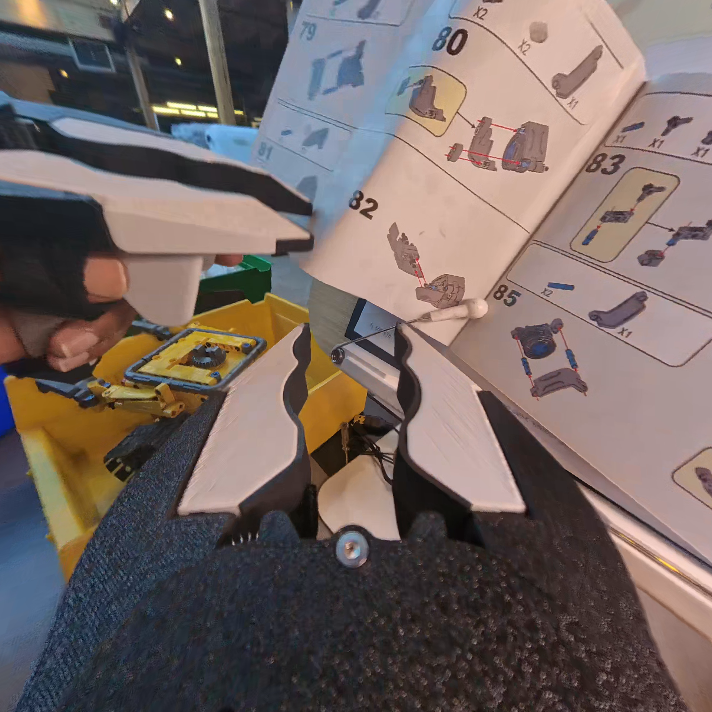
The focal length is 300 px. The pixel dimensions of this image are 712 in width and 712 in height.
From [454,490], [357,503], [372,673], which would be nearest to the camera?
[372,673]

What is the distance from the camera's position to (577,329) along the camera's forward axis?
0.392 feet

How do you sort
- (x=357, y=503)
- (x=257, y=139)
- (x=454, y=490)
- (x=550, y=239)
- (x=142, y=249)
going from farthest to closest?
(x=357, y=503), (x=257, y=139), (x=550, y=239), (x=142, y=249), (x=454, y=490)

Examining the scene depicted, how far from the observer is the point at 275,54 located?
4496 millimetres

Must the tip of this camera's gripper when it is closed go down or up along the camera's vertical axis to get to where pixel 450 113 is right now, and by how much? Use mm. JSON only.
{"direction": "up", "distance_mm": 76}

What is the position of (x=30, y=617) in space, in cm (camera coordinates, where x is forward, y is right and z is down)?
(20.8, -22.7, 18.3)

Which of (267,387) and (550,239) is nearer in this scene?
(267,387)

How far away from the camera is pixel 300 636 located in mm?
42

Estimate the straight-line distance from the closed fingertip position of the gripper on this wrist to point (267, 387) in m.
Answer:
0.069

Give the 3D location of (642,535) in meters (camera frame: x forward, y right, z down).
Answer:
(0.102, 0.098, 0.062)

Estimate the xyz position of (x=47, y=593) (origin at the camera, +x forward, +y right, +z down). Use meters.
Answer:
(0.220, -0.227, 0.175)

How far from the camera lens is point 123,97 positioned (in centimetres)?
461.5

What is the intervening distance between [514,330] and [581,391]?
35 mm

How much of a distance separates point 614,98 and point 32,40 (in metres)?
7.294

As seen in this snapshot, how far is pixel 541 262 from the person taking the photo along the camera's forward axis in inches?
5.16

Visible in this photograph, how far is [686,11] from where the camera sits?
108mm

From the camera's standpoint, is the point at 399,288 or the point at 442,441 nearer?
the point at 442,441

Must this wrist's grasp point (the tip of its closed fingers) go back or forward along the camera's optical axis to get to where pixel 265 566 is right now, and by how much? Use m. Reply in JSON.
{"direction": "back", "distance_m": 0.103}

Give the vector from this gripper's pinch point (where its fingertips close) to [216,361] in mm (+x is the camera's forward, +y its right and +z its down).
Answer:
(112, -124, 19)

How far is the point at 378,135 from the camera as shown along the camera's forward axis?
4.92 inches

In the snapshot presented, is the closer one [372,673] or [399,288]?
[372,673]

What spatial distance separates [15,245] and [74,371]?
0.309 feet

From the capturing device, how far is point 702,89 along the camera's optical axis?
0.105 metres

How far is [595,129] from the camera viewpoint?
118mm

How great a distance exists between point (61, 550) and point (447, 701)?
20.5cm

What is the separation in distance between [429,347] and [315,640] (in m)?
0.091

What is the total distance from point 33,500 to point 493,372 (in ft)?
1.341
